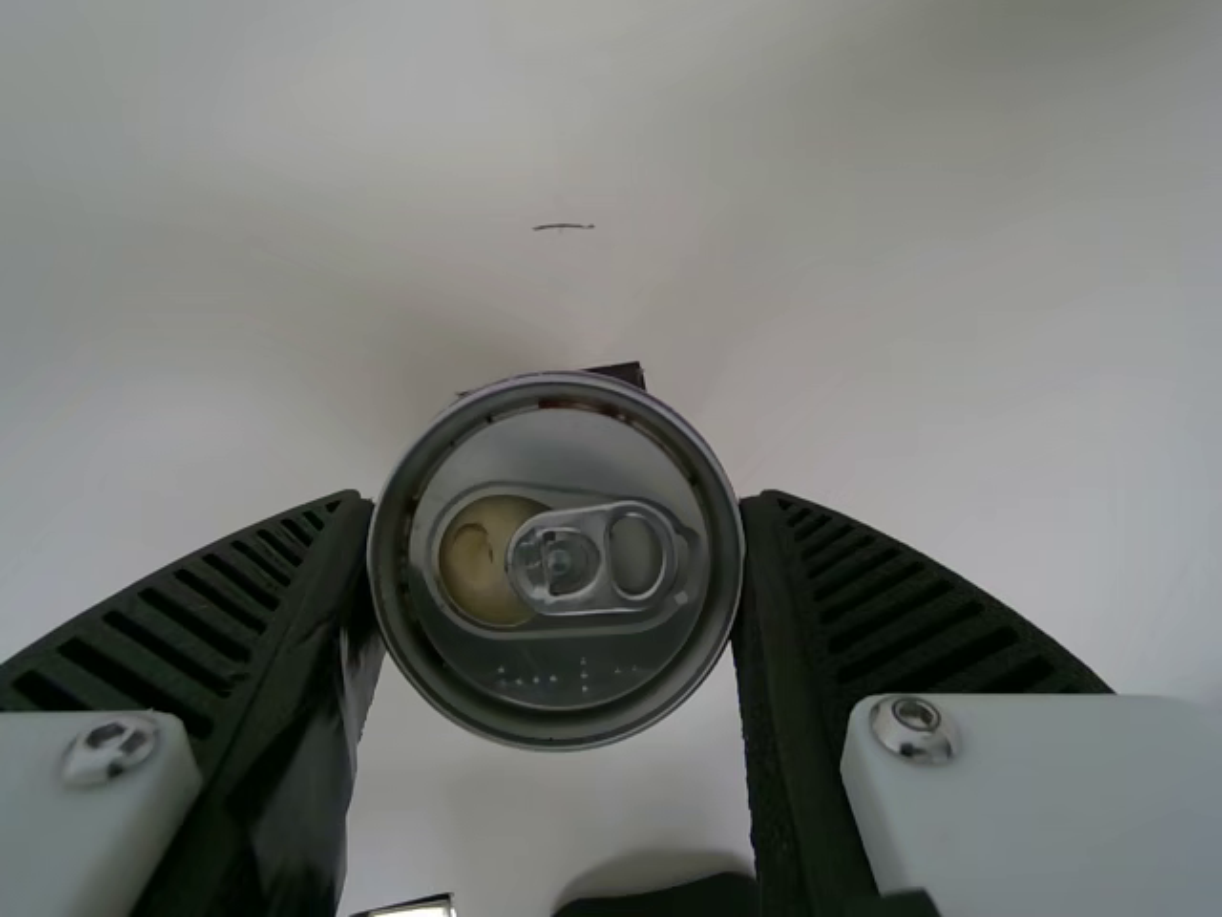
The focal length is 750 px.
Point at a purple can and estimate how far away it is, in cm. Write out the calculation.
Position in the image: (554, 660)
Endpoints: (519, 376), (597, 746)
Size in the image = sqrt((597 - 519)**2 + (746 - 376)**2) = 378 px
Real size ~ 5.6 cm
Depth = focal length * real size / size in the image = 750 * 5.6 / 378 = 11.1 cm
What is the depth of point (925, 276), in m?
0.29
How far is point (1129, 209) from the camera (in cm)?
29.6
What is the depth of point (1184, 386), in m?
0.29
